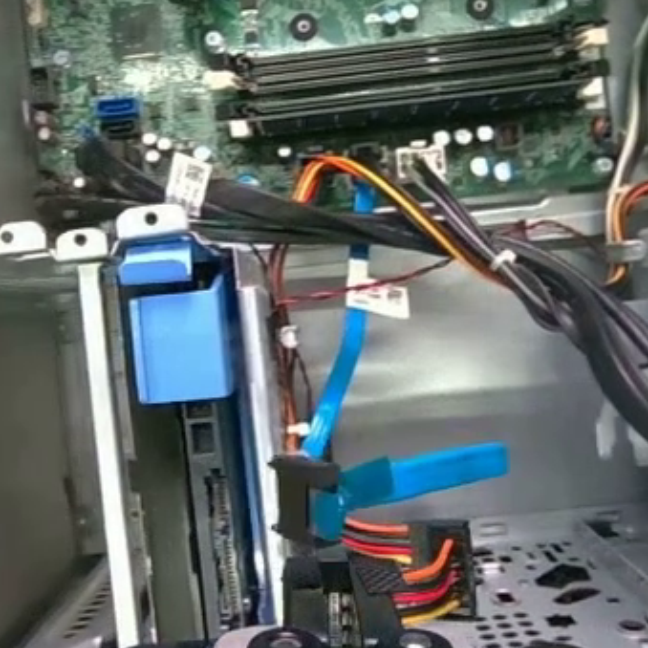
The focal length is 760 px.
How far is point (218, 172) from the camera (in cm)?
32.3
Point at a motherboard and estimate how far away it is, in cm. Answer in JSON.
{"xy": [251, 2], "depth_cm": 32.3}
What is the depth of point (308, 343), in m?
0.34
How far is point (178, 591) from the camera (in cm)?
18.9
